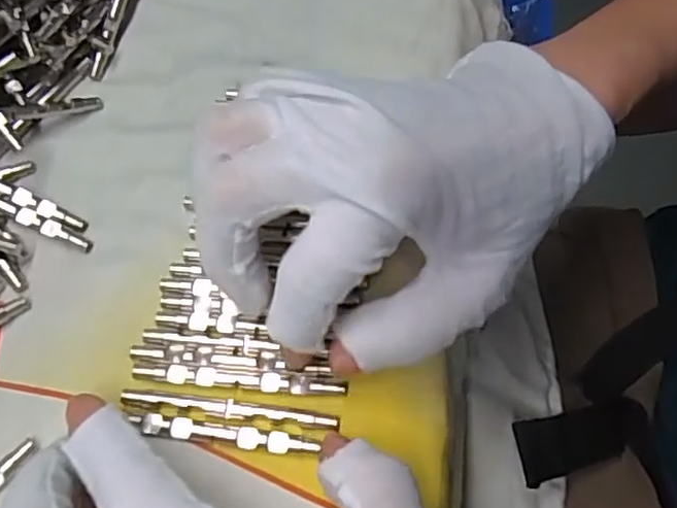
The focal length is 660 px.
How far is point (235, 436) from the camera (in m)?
0.203
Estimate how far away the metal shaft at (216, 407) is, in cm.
20.7
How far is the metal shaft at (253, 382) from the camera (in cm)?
21.1
